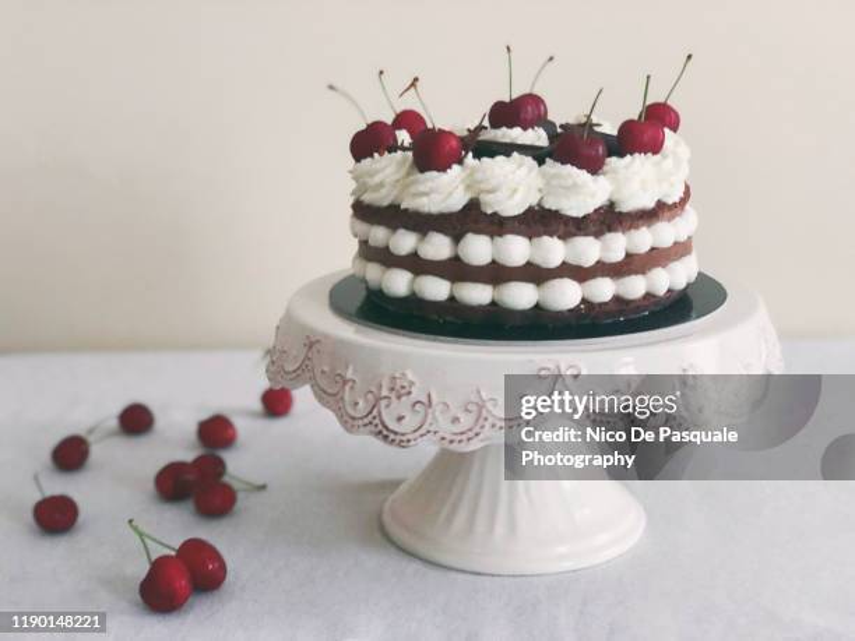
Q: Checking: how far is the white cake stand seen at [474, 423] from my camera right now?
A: 81.6 cm
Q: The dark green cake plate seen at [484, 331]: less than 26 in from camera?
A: no
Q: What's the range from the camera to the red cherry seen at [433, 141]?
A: 84.7 cm
